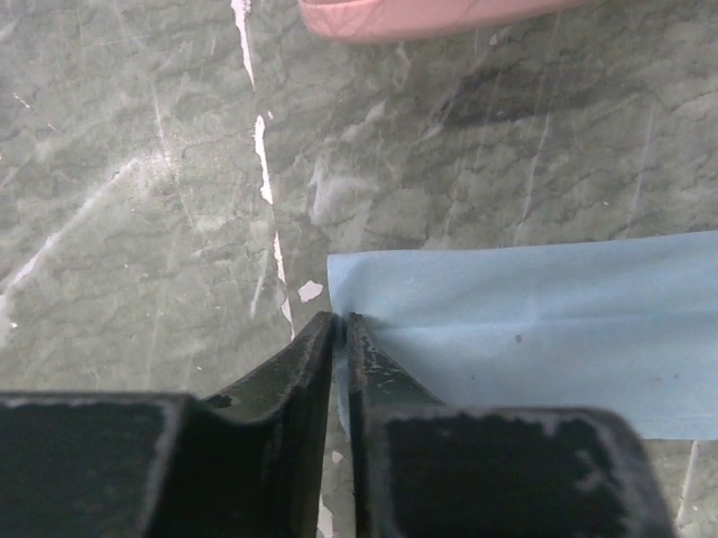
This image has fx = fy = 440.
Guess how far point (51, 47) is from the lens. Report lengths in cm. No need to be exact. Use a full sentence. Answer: Point (51, 47) sits 16 centimetres from the camera.
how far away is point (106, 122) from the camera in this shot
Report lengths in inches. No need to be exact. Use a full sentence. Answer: The estimated depth of point (106, 122) from the camera is 6 inches.
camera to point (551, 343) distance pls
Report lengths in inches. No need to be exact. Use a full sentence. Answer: The camera sees point (551, 343) at a depth of 6 inches.
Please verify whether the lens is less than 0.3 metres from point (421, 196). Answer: Yes.
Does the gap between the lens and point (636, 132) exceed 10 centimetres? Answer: Yes.
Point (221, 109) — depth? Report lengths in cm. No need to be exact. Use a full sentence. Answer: In this image, the depth of point (221, 109) is roughly 16 centimetres.
